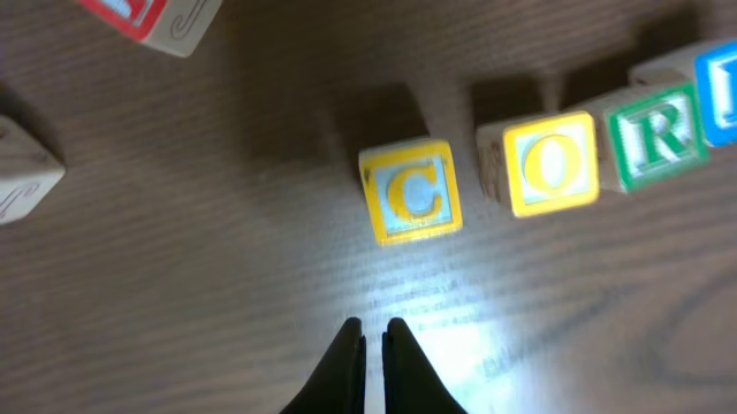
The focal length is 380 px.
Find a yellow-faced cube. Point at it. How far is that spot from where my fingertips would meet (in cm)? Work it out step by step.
Where the fingertips would meet: at (367, 339), depth ~ 9.5 cm
Yellow-faced cube: at (408, 170), depth ~ 12.1 cm
Ahead = object depth - fingertip depth = 12.1 - 9.5 = 2.6 cm
Right of the fingertips ~ 1.3 cm
Down from the fingertips ~ -4.6 cm
Total distance = sqrt(ahead**2 + right**2 + down**2) = sqrt(2.6**2 + 1.3**2 + (-4.6)**2) = 5.4 cm
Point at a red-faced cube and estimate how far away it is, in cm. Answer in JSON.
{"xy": [165, 23], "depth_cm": 11.3}
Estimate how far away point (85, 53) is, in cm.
13.7
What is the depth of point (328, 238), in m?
0.156
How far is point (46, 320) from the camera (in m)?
0.160
